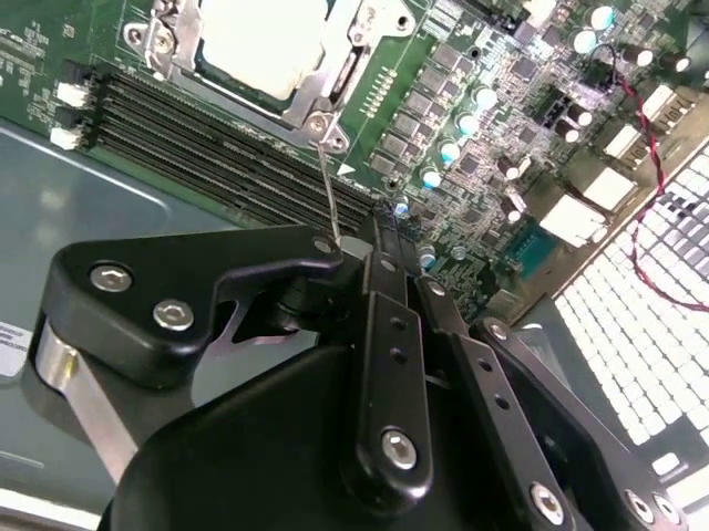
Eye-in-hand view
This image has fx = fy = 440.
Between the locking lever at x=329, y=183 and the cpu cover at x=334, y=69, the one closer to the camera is the cpu cover.
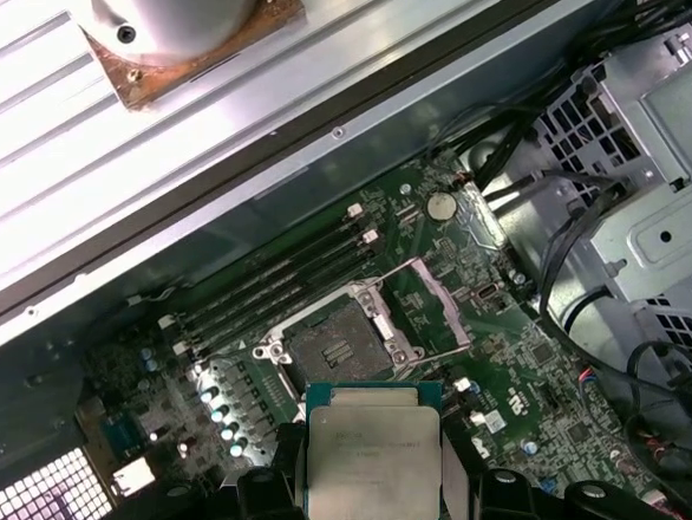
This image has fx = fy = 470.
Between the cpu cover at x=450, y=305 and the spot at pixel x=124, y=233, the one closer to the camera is the spot at pixel x=124, y=233.
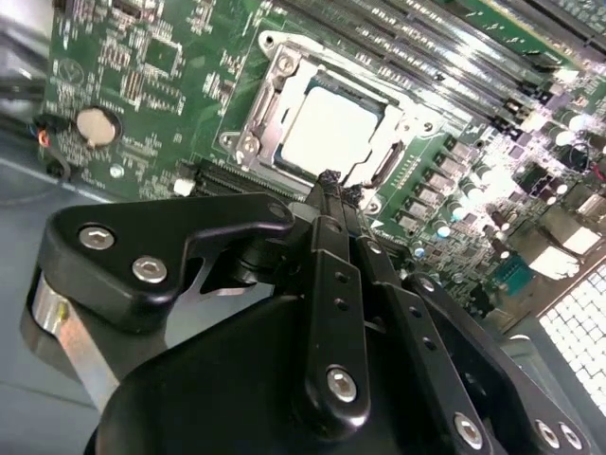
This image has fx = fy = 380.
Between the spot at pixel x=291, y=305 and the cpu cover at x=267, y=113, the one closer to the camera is the spot at pixel x=291, y=305.
